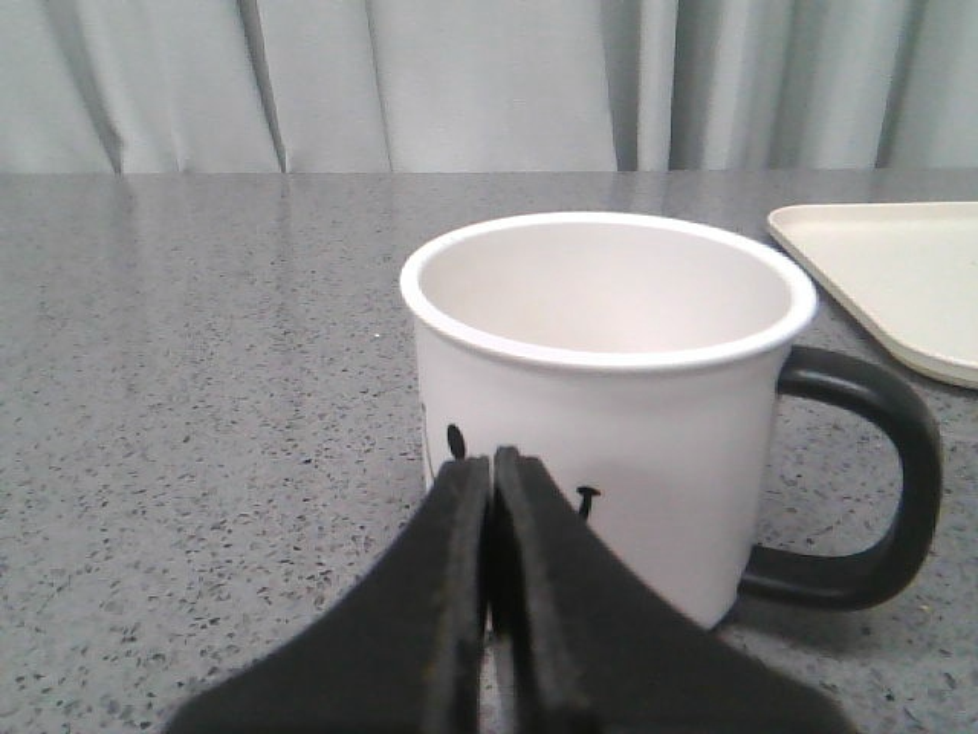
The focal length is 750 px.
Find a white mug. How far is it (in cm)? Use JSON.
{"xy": [602, 390], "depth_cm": 14.0}
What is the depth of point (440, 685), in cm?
6.0
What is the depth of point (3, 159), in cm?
63.0
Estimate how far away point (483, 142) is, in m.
0.62
